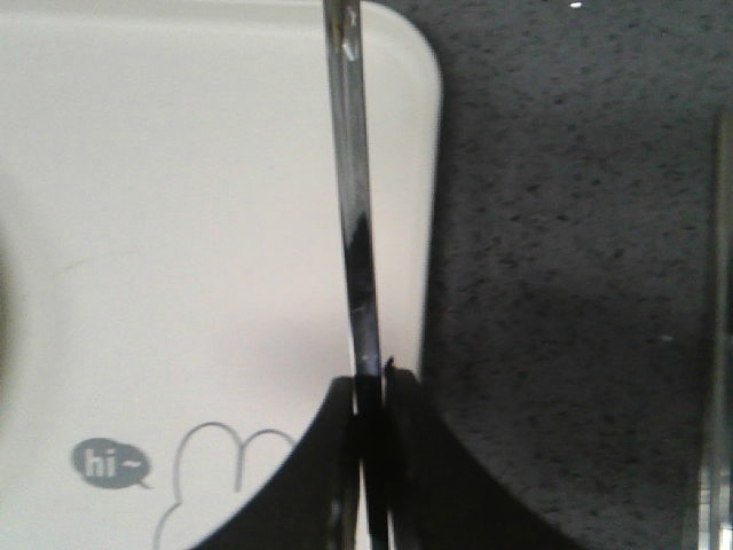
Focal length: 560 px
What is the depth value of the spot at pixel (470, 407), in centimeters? About 19.8 cm.
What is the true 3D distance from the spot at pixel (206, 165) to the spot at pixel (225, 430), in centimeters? Somewhere around 10.0 cm.
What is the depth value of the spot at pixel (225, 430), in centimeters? The depth is 20.8 cm.
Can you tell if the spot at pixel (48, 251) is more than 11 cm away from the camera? yes
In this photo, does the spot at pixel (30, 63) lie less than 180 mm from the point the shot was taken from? no
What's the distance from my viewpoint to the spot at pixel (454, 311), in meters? Close to 0.202 m.
